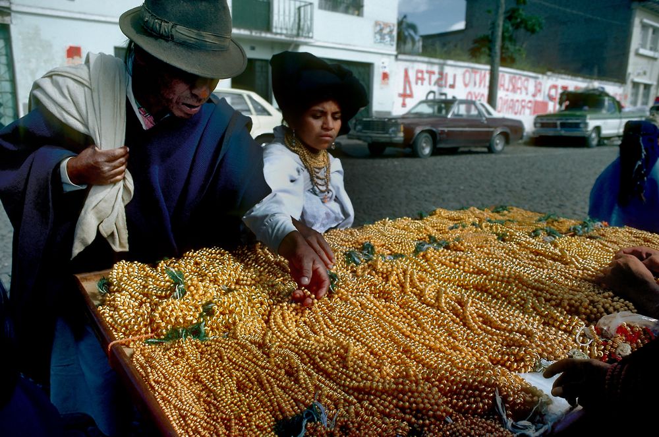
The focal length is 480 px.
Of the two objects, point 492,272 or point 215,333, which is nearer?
point 215,333

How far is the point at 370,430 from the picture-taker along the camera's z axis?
1195 millimetres

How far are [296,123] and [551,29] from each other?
36.1 meters

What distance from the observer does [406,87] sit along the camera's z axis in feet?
67.2

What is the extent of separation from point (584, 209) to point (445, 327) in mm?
6333

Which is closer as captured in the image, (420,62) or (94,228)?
(94,228)

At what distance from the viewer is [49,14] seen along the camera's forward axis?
12094 millimetres

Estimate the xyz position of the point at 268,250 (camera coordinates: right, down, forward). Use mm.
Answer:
(-279, 145, 2178)

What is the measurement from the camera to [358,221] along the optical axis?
644 cm

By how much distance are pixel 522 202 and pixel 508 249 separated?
5.63 meters

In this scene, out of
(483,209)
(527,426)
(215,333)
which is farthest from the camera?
(483,209)

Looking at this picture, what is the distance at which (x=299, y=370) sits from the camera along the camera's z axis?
56.6 inches

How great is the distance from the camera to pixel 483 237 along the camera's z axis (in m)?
2.71

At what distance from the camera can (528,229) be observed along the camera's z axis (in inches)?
114

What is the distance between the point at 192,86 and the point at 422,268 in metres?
1.23

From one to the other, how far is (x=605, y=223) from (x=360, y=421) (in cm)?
265

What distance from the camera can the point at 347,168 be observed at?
1131 cm

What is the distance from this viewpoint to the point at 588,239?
2.71 metres

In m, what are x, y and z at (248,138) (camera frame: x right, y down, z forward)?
(-0.37, -0.36, 2.15)

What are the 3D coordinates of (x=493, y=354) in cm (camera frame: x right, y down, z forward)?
(54, 45, 157)

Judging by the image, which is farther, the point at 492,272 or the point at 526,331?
the point at 492,272

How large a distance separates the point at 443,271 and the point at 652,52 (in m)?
38.1

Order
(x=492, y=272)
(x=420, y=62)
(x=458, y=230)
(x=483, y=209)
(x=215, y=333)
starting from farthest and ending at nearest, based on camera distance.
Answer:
1. (x=420, y=62)
2. (x=483, y=209)
3. (x=458, y=230)
4. (x=492, y=272)
5. (x=215, y=333)
